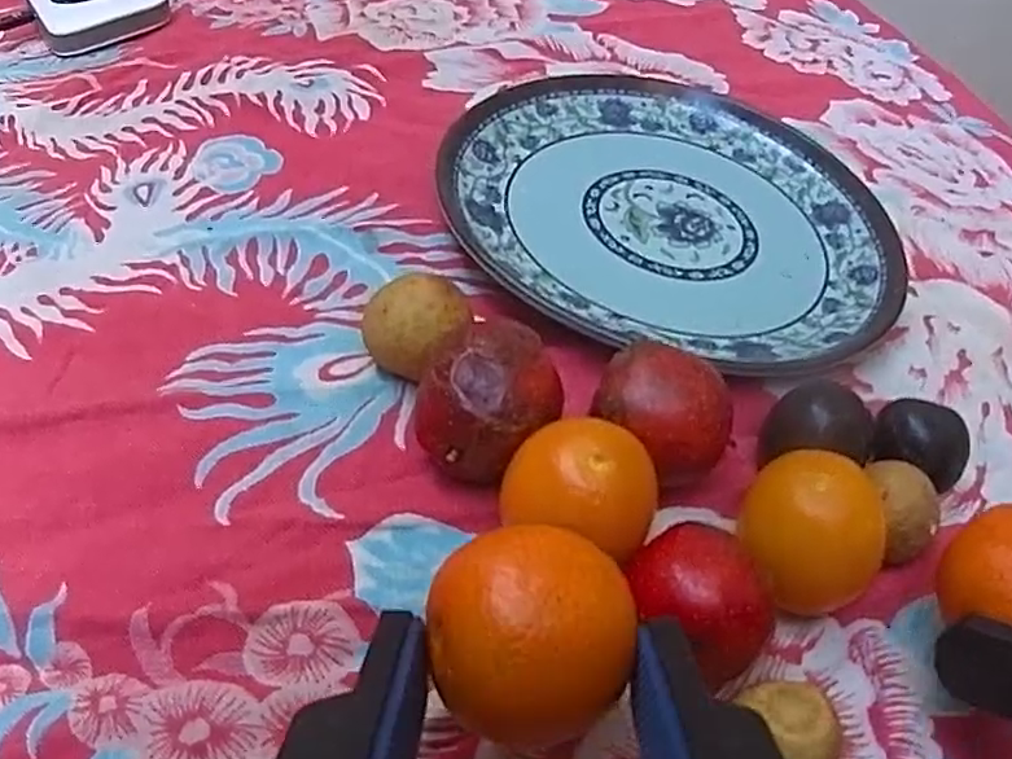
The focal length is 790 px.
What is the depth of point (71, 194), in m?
0.22
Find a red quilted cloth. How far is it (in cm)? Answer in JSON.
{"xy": [83, 491], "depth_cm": 16.0}
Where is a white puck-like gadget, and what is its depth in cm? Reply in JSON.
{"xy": [97, 0], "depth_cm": 29.3}
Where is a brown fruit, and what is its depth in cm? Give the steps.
Location: (414, 316)
Edge pixels: (374, 359), (448, 281)
Span in pixels = √((448 − 374)² + (359 − 281)²) = 108 px
Real span ≈ 2.5 cm
Depth = focal length × real span / span in pixels = 790 × 2.5 / 108 = 18.3 cm
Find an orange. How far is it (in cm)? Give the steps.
Location: (529, 609)
Edge pixels: (531, 525), (531, 745)
Span in pixels = 745 − 525 = 220 px
Real span ≈ 3.3 cm
Depth = focal length × real span / span in pixels = 790 × 3.3 / 220 = 11.8 cm
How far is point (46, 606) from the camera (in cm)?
14.2
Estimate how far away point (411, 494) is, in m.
0.17
